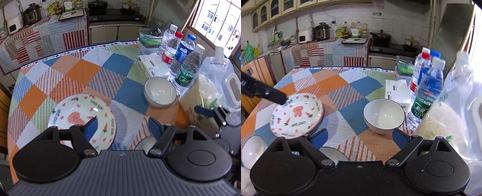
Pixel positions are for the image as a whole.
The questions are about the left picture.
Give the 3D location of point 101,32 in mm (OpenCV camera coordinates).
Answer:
(-246, -715, 1180)

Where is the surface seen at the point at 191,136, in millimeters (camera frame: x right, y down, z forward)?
(53, 33, 70)

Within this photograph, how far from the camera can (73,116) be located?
0.32 m

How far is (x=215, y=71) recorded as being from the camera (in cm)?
24.4

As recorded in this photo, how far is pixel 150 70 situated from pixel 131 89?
0.11 meters

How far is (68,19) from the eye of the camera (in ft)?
2.90

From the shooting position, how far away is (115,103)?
15.37 inches

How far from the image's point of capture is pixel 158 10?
821mm

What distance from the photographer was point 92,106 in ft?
1.12

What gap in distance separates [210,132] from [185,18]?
2.612 feet

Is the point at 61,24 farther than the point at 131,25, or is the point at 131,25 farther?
the point at 131,25

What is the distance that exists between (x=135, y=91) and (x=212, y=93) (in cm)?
28.0

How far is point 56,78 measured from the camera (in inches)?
16.96

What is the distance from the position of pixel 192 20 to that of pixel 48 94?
1121 mm

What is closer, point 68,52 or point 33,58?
point 68,52

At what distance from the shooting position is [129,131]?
1.099ft

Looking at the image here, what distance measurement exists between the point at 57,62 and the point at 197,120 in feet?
2.14

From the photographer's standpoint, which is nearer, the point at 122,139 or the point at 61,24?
the point at 122,139

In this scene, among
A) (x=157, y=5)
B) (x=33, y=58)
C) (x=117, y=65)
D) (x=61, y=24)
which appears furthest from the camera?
(x=33, y=58)

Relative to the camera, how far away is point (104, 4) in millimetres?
1056

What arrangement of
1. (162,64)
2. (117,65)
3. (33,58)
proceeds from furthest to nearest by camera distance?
1. (33,58)
2. (117,65)
3. (162,64)

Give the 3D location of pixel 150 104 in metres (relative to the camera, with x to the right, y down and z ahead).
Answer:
(0.102, 0.043, 0.398)

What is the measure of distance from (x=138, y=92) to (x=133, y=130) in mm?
153
